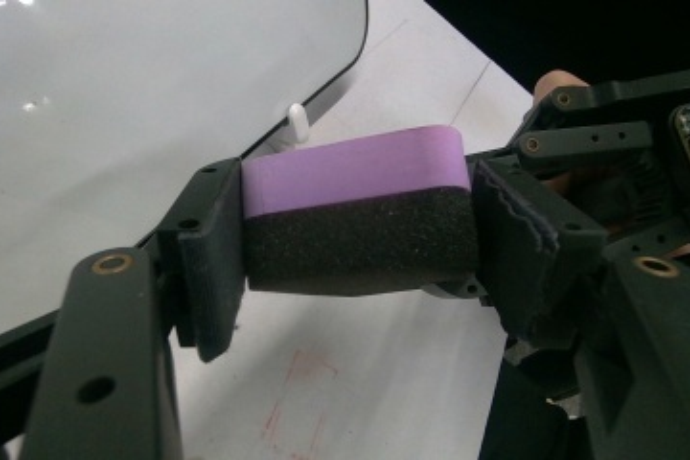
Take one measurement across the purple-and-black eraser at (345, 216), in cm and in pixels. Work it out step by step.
Real span ≈ 5.1 cm
Edges: (244, 229), (471, 201)
Apparent span = √((471 - 244)² + (229 - 201)²) = 229 px
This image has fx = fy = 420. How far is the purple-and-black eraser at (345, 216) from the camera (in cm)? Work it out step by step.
Depth = focal length × real span / apparent span = 420 × 5.1 / 229 = 9.4 cm
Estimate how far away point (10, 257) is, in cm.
14.9
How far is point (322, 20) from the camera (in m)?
0.243
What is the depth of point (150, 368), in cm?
5.5
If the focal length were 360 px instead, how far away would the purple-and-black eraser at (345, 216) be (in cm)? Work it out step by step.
Depth = focal length × real span / apparent span = 360 × 5.1 / 229 = 8.0 cm
